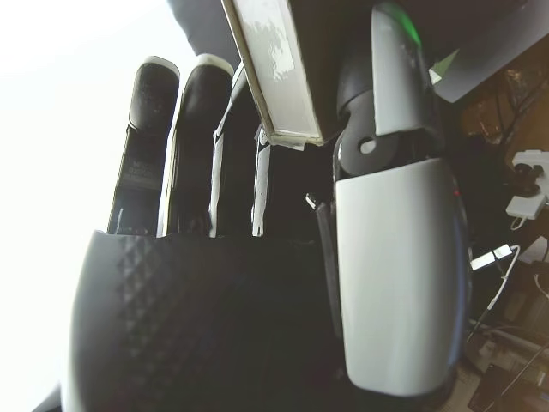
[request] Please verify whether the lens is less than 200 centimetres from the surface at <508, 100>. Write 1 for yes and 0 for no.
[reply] 1
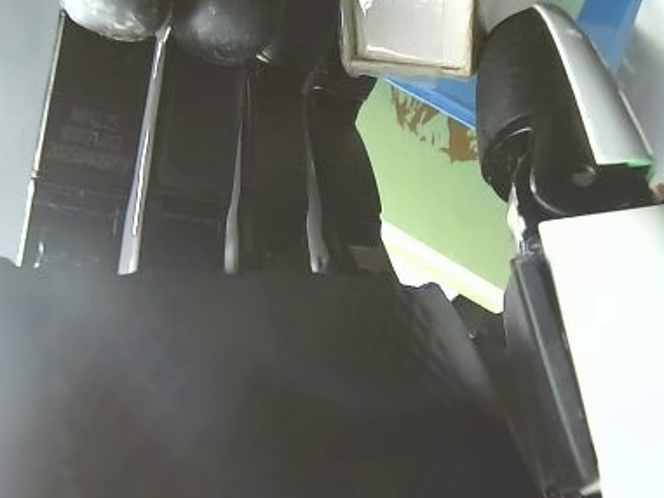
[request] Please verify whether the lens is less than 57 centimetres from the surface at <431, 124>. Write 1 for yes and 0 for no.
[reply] 1
